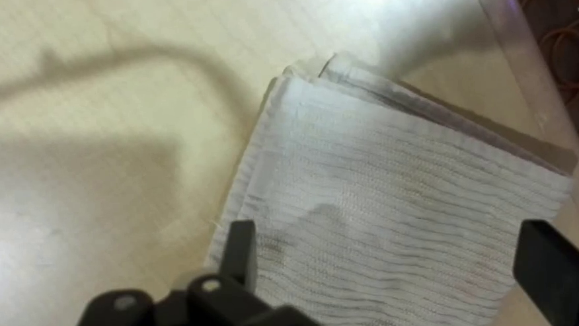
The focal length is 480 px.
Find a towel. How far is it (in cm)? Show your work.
Location: (388, 194)
Endpoints: (246, 150), (513, 283)
Size in the image = √((513 − 246)² + (283 − 150)²) = 298 px
Real size ≈ 18.3 cm
Distance = focal length × real size / size in the image = 480 × 18.3 / 298 = 29.5 cm
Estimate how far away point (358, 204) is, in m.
0.275
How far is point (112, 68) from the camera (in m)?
0.252
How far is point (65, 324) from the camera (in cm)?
28.8
